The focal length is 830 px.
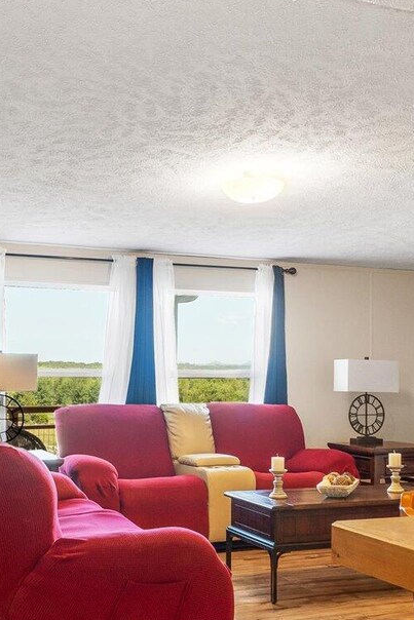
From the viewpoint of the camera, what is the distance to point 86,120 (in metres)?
3.98

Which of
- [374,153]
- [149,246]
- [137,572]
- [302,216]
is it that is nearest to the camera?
[137,572]

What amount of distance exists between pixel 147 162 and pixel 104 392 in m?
2.83

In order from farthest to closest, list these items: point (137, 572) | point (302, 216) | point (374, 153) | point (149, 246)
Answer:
1. point (149, 246)
2. point (302, 216)
3. point (374, 153)
4. point (137, 572)

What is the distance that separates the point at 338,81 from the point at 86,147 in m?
1.51

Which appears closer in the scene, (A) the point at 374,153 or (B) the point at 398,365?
(A) the point at 374,153

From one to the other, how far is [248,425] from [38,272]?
220cm

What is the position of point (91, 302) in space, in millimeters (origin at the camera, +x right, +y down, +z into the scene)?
(-1027, -68, 7360)

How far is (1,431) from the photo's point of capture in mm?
6562

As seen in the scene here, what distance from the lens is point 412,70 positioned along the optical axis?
3.39m

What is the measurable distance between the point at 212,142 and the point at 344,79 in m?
0.96

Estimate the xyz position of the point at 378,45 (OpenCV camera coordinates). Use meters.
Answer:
(0.65, -1.00, 3.15)

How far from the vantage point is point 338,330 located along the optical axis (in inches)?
314

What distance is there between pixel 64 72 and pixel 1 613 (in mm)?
2136

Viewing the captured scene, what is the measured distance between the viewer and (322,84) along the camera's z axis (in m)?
3.51

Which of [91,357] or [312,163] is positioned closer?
[312,163]

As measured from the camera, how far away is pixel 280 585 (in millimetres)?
4987

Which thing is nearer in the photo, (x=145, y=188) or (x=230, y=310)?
(x=145, y=188)

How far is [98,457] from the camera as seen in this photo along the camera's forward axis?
6243 millimetres

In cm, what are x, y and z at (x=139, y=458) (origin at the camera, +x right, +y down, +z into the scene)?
(-53, 116, 644)

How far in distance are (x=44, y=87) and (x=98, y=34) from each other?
0.60 meters

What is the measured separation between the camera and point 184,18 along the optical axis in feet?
9.56

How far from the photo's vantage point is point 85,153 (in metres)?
4.52
